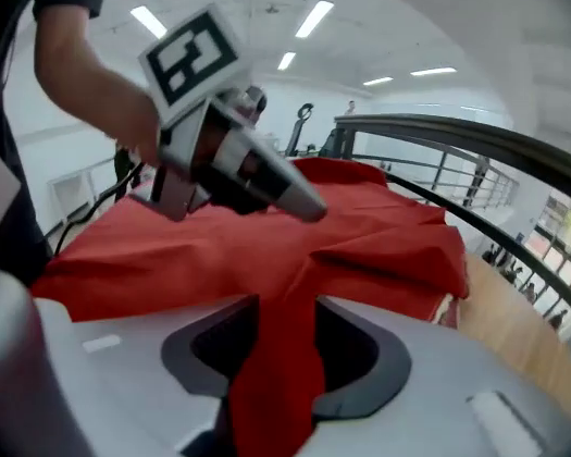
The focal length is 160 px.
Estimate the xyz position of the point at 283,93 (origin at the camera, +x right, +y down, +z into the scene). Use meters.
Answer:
(-0.089, -4.767, 4.746)

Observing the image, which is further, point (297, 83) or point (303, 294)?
point (297, 83)

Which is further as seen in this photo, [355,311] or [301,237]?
[301,237]

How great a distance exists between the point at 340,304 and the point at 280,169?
0.097 m

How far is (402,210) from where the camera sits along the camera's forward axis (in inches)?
13.72

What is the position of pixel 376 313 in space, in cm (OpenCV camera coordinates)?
(4.4, 4.2, 6.9)

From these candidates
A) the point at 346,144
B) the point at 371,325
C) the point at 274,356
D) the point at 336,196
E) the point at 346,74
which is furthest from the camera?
the point at 346,74

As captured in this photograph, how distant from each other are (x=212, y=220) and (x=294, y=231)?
0.525ft

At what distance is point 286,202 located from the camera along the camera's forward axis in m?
0.131

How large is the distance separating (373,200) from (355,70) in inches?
274.84

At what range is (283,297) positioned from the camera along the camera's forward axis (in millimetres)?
178

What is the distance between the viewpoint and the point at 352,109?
150.93 inches

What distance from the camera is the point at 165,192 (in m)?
0.123

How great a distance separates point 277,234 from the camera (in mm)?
279

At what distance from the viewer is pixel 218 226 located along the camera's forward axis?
289mm

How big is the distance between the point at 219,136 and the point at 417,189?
2.081 feet

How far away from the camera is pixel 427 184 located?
1353 mm

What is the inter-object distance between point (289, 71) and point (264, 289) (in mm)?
6830

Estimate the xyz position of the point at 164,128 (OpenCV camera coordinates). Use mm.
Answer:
(-72, -58, 74)

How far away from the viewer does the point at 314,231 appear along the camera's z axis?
29.0 cm

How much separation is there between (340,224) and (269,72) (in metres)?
6.642

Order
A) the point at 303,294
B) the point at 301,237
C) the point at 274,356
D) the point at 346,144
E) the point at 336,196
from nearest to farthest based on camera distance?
1. the point at 274,356
2. the point at 303,294
3. the point at 301,237
4. the point at 336,196
5. the point at 346,144

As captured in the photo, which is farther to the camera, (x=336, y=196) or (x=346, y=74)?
(x=346, y=74)
